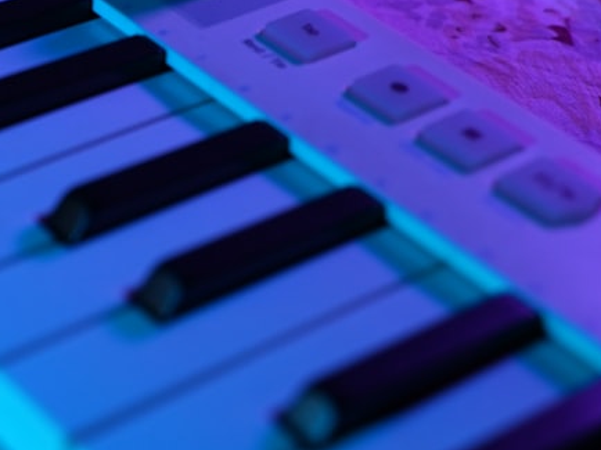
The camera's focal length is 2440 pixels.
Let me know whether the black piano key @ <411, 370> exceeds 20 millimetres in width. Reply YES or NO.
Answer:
NO
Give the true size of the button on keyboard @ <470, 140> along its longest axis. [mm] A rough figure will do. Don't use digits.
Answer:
seventeen millimetres
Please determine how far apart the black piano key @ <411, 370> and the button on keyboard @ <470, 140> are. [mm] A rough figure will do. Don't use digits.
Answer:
fifty-six millimetres
